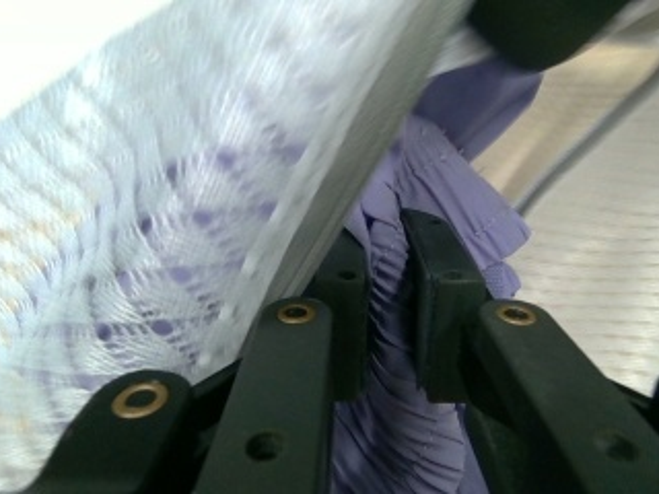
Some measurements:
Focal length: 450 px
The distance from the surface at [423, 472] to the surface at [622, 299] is 0.126 m.
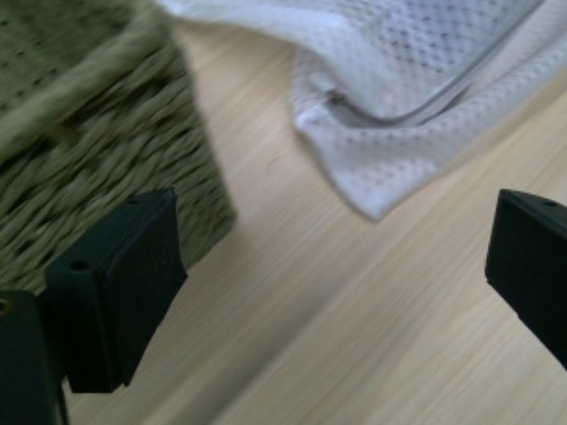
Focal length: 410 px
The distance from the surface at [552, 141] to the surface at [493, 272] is 0.145 m.
